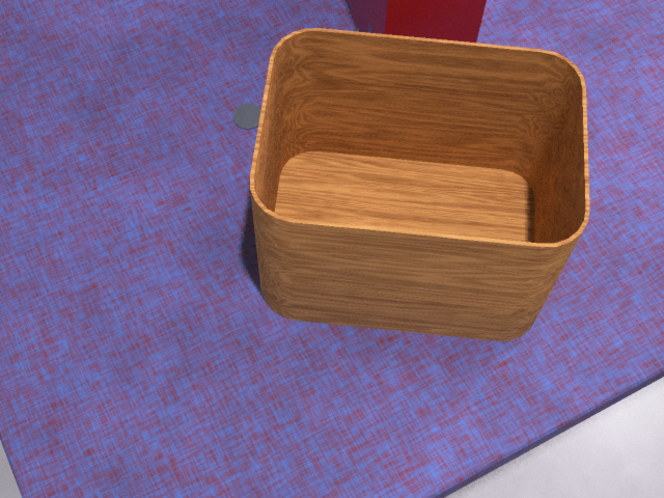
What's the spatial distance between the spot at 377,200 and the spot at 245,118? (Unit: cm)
13.2 cm
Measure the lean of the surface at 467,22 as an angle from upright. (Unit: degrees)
0 degrees
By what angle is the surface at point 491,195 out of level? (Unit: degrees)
0 degrees
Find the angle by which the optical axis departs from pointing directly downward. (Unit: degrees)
28 degrees
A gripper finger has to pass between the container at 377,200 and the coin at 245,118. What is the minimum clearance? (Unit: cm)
4.0 cm
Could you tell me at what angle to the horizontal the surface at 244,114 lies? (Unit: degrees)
0 degrees
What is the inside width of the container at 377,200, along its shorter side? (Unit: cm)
14.5 cm
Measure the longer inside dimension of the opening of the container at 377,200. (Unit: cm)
20.2 cm
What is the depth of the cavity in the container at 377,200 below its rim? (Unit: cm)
14.4 cm
